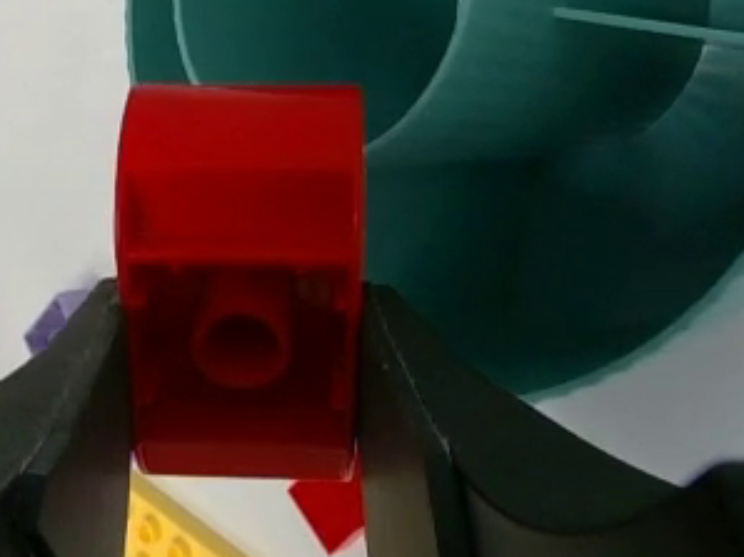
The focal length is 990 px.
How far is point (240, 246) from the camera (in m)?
0.127
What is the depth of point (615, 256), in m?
0.215
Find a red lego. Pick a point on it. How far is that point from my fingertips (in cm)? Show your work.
Where the fingertips would meet: pixel (247, 305), depth ≈ 14.9 cm
Red lego: pixel (240, 273), depth ≈ 13.1 cm
Ahead = object depth − fingertip depth = 13.1 − 14.9 = -1.8 cm
Right of the fingertips ≈ 0.0 cm
Down from the fingertips ≈ -0.7 cm
Distance = √(ahead² + right² + down²) = √((-1.8)² + 0.0² + (-0.7)²) = 1.9 cm
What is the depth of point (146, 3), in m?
0.226
